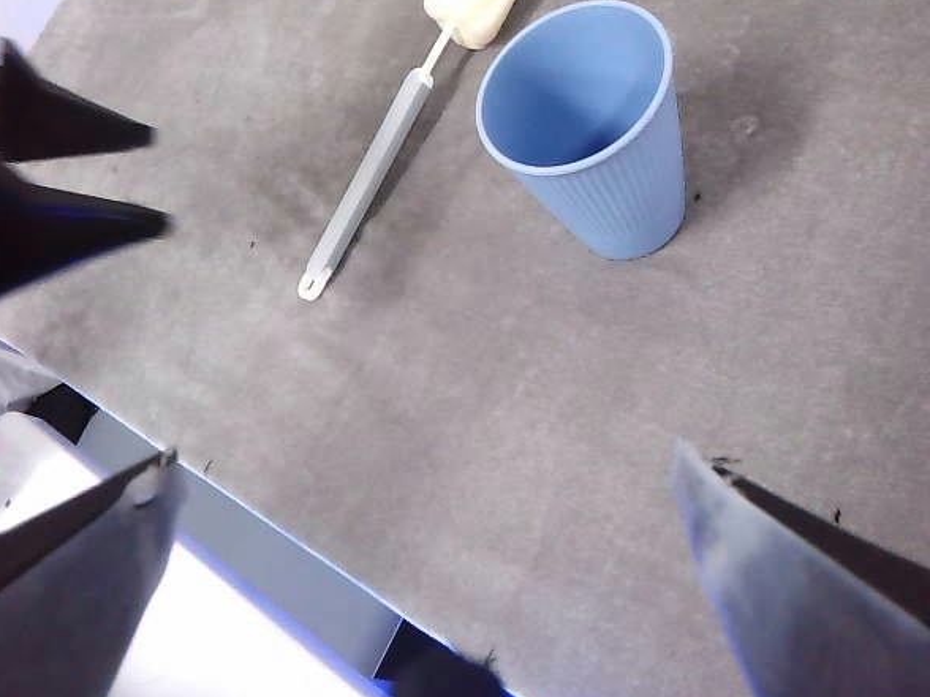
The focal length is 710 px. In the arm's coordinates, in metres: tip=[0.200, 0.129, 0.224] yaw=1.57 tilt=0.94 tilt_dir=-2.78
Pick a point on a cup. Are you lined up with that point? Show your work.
Cup: at (589, 113)
Spot straight below the gripper: (645, 605)
Gap right in the picture ~ 0.011 m, after correcting for the viewing angle (in raw pixels, the point is left of the landing spot)
Gap up in the picture ~ 0.222 m
Picture right, in the arm's axes = (cos(yaw), sin(yaw)) = (cos(1.57), sin(1.57)) = (0.001, 1.000)
Picture up, in the arm's axes = (-sin(yaw), cos(yaw)) = (-1.000, 0.001)
Move = gap right * picture right + gap up * picture up = 0.011 * (0.001, 1.000) + 0.222 * (-1.000, 0.001) = (-0.222, 0.011) m
New position = tip + move = (0.200, 0.129) + (-0.222, 0.011) = (-0.022, 0.140) m
Distance to move = sqrt((-0.222)**2 + 0.011**2) = 0.222 m
Lined up (within 0.02 m)? 0.222 >= 0.02, so no
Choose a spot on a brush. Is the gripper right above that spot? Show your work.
Brush: at (369, 176)
Spot straight below the gripper: (645, 605)
Gap right in the picture ~ -0.140 m
Gap up in the picture ~ 0.267 m
Picture right, in the arm's axes = (cos(yaw), sin(yaw)) = (cos(1.57), sin(1.57)) = (0.001, 1.000)
Picture up, in the arm's axes = (-sin(yaw), cos(yaw)) = (-1.000, 0.001)
Move = gap right * picture right + gap up * picture up = -0.140 * (0.001, 1.000) + 0.267 * (-1.000, 0.001) = (-0.267, -0.140) m
New position = tip + move = (0.200, 0.129) + (-0.267, -0.140) = (-0.067, -0.011) m
Distance to move = sqrt((-0.267)**2 + (-0.140)**2) = 0.301 m
Lined up (within 0.02 m)? 0.301 >= 0.02, so no
